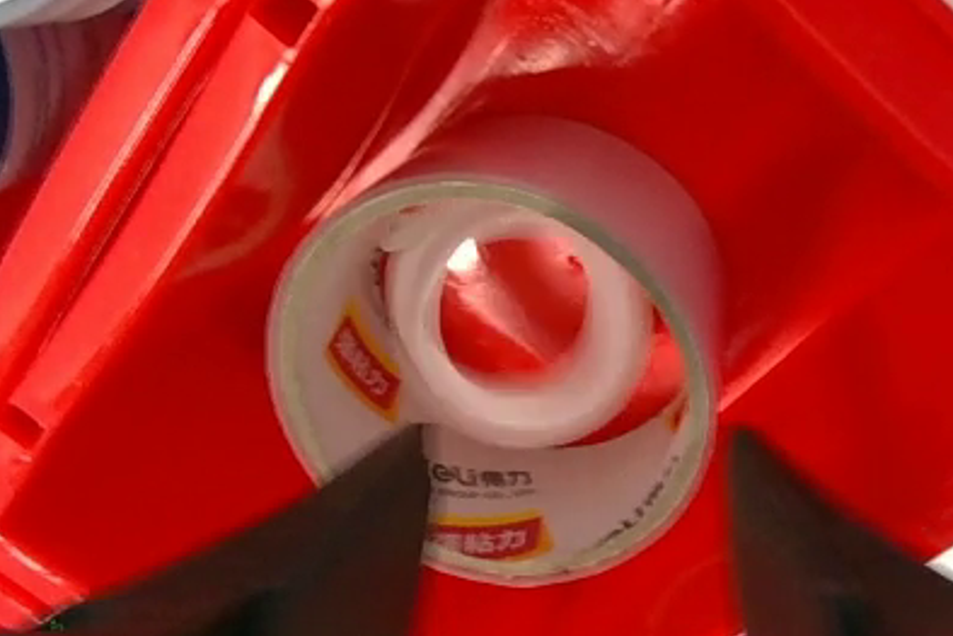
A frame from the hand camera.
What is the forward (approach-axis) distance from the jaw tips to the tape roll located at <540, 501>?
0.019 m.

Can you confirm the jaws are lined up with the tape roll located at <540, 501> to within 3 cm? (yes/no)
No.

